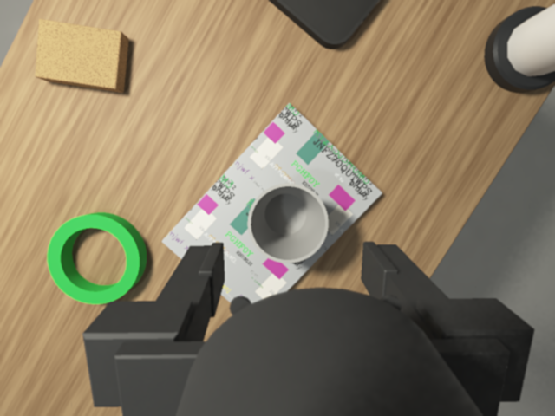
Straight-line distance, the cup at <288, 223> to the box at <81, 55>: 29 centimeters.
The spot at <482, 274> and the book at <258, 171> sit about 131 centimeters from each other.
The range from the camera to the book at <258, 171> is 41 centimeters.
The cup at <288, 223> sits 41 centimeters from the camera.
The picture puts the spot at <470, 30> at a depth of 41 centimeters.
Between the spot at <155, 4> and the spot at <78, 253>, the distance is 31 centimeters.
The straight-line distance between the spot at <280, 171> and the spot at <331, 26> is 17 centimeters.
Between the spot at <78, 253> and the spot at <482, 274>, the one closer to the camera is the spot at <78, 253>.
